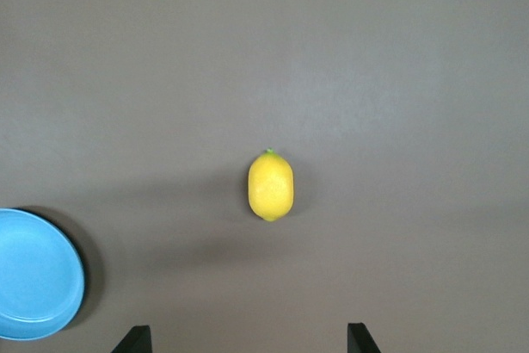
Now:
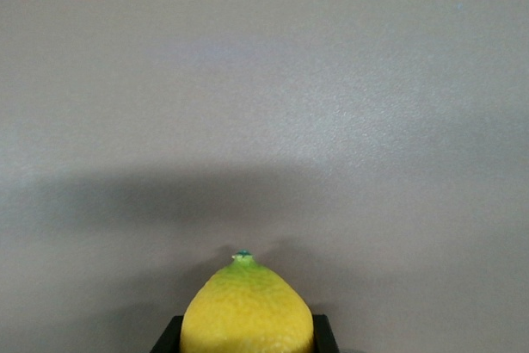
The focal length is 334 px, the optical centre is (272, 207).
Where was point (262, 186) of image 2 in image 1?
[275, 131]
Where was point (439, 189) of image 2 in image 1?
[341, 134]
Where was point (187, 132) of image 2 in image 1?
[248, 109]
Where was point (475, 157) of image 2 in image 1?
[355, 122]
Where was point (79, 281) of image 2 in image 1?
[204, 164]
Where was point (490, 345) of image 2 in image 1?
[361, 197]
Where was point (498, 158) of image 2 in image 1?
[363, 123]
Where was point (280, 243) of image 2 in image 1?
[281, 152]
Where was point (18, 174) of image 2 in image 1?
[185, 123]
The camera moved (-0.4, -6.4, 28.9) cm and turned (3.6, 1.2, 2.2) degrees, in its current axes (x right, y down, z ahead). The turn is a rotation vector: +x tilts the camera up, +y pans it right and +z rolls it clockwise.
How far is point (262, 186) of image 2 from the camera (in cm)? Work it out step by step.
In image 1: (275, 131)
Lens distortion: small
With the camera's turn undone = (275, 131) rotated by (-3.6, -1.2, -2.2) degrees = (266, 153)
Shift in y = 153 - 186 = -33 px
Pixels from centre = 153 - 207 = -54 px
Depth = (focal length * move down - pixels from centre * move ahead) / shift = (334 * (-6.4) - (-54) * 28.9) / (-33) = (-2137.6 - (-1560.6)) / (-33) = -577 / (-33) = 17.5 cm
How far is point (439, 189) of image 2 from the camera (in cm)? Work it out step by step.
In image 1: (341, 134)
Lens distortion: small
With the camera's turn undone = (341, 134) rotated by (-3.6, -1.2, -2.2) degrees = (331, 154)
Shift in x = 331 - 439 = -108 px
Pixels from centre = 331 - 272 = 59 px
Depth = (focal length * move right - pixels from centre * move ahead) / shift = (334 * (-0.4) - 59 * 28.9) / (-108) = (-133.6 - 1705.1) / (-108) = -1838.7 / (-108) = 17.0 cm
